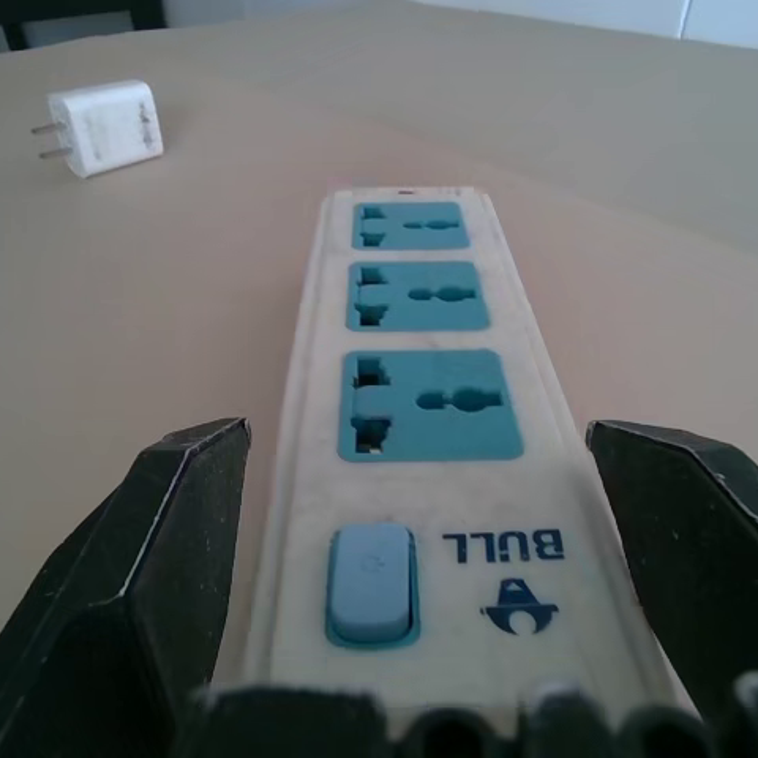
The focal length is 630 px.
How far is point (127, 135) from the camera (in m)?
0.324
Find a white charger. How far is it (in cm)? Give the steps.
Position in the image: (103, 130)
Opposite edges: (88, 88), (104, 171)
Apparent size = √((104 − 88)² + (171 − 88)²) = 85 px
Physical size ≈ 4.0 cm
Depth = focal length × physical size / apparent size = 630 × 4.0 / 85 = 29.6 cm
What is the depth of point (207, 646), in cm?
7.6
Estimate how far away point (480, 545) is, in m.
0.091
